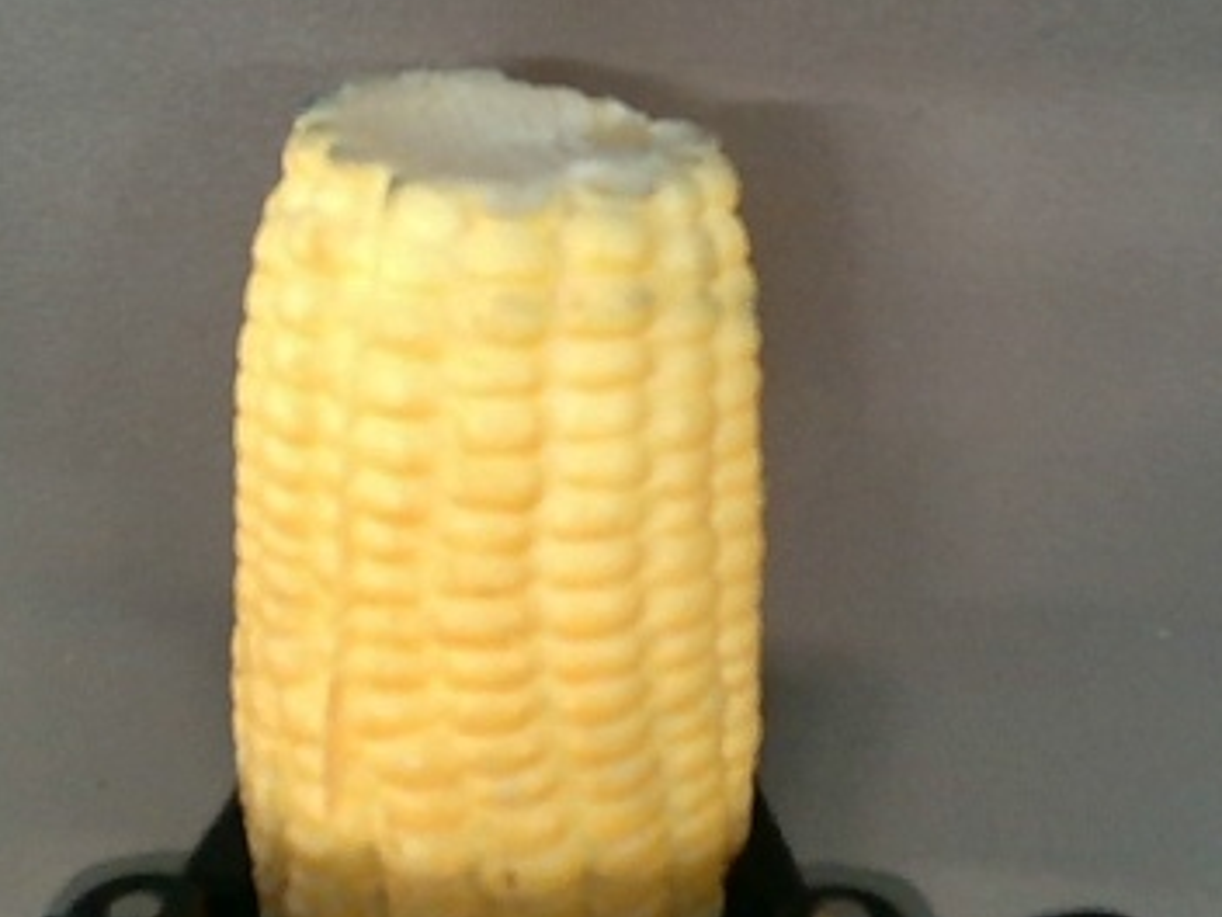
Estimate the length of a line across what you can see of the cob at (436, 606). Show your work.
Physical size ≈ 4.6 cm
Edges: (237, 606), (758, 606)
Size in pixels = 758 - 237 = 521 px
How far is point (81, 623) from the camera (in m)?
0.161
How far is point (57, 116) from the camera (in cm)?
13.5
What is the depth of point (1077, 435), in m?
0.139
